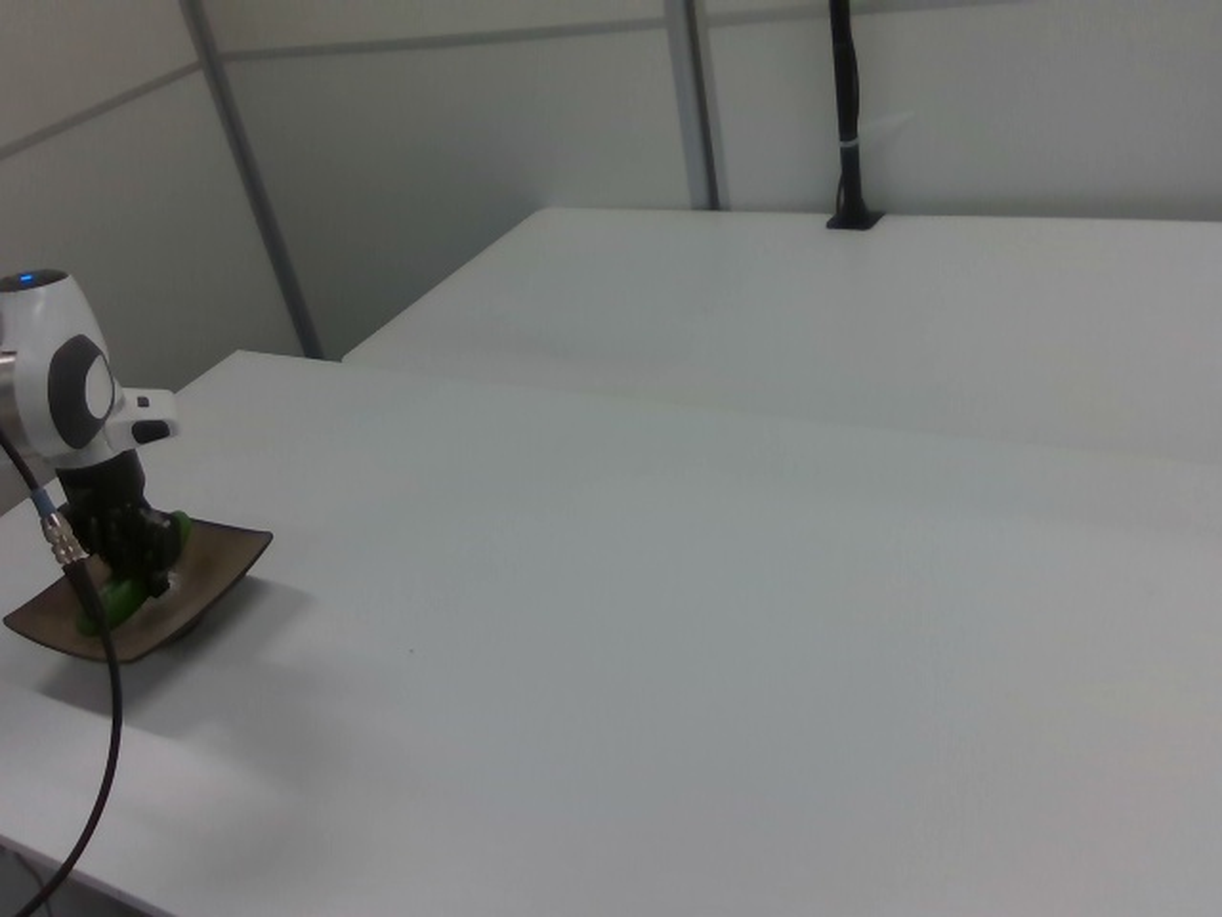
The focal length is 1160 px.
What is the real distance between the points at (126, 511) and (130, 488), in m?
0.026
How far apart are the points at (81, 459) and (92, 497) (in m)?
0.048
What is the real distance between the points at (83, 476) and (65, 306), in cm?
17.5
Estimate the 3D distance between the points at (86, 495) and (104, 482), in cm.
2.2
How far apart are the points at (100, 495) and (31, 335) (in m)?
0.196
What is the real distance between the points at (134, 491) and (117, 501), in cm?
1.9
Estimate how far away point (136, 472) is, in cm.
114.7
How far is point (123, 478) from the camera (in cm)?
113.1
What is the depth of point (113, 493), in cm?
112.9
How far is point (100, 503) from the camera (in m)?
1.128
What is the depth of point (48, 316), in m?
1.006
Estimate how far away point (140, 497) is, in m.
1.155
